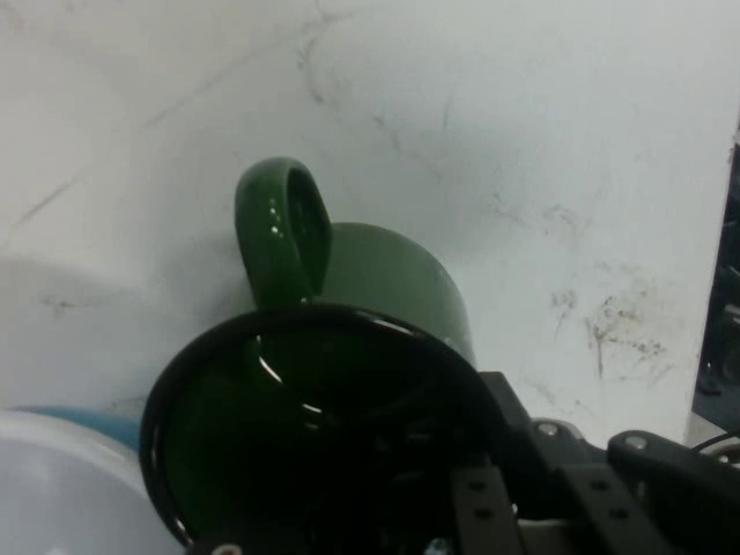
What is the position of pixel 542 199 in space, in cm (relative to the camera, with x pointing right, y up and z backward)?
(6.6, 3.0, -26.8)

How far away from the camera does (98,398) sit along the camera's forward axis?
0.28m

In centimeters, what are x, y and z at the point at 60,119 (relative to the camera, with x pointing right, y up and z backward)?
(-11.5, 5.8, -26.1)

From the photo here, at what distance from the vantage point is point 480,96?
0.859 ft

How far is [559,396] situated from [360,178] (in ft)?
0.38

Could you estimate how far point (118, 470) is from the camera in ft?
0.69

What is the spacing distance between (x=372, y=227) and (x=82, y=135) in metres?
0.11

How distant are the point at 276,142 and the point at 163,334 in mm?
87

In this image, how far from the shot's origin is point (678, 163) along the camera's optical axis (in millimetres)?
266

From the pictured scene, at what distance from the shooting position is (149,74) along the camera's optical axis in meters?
0.26

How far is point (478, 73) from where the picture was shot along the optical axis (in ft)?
0.85

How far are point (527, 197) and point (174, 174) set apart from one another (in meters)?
0.14

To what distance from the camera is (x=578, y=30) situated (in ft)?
0.85

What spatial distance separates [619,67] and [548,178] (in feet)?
0.15

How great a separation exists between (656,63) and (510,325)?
0.364 ft

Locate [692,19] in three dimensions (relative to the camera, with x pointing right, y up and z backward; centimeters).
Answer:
(11.7, 9.4, -25.7)

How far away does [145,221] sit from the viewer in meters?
0.27

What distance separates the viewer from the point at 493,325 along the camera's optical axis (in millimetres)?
276
